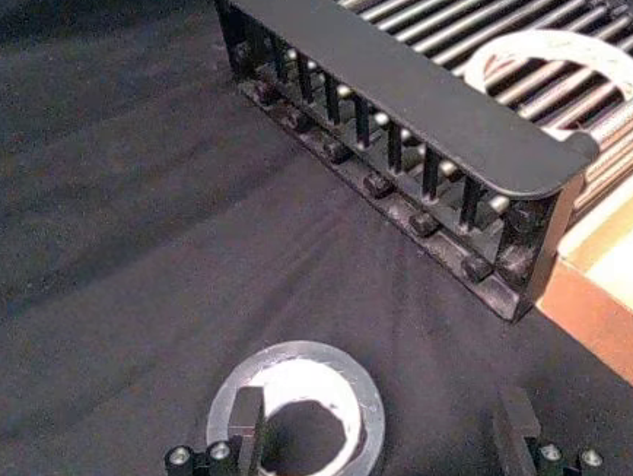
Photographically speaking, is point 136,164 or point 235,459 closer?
point 235,459

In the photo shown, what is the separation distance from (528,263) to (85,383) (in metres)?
0.180

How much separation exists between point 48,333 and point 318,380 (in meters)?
0.125

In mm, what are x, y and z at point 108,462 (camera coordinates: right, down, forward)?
(-76, 82, 216)

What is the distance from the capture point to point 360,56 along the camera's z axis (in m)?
0.205

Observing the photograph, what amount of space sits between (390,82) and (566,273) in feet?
0.309

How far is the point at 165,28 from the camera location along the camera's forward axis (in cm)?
40.0

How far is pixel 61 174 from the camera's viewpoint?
1.043ft

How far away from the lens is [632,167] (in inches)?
8.54

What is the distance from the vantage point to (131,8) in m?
0.423

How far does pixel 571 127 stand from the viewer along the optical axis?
11.66 inches

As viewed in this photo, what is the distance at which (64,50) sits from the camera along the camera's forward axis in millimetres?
398

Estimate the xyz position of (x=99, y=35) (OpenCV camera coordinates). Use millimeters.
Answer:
(-148, -139, 403)

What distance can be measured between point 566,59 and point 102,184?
262 mm

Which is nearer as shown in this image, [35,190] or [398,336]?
[398,336]

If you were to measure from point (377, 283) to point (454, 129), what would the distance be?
0.091m

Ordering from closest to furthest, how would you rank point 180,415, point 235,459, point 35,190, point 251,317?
point 235,459 < point 180,415 < point 251,317 < point 35,190

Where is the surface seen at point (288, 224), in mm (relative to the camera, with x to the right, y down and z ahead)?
(-13, -7, 275)

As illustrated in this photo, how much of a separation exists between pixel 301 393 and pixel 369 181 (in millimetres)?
103

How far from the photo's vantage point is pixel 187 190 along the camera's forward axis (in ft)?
0.979

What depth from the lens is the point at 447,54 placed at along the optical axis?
0.326m

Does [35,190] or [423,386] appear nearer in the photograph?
[423,386]

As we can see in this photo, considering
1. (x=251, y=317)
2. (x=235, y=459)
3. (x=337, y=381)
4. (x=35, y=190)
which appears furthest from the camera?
(x=35, y=190)
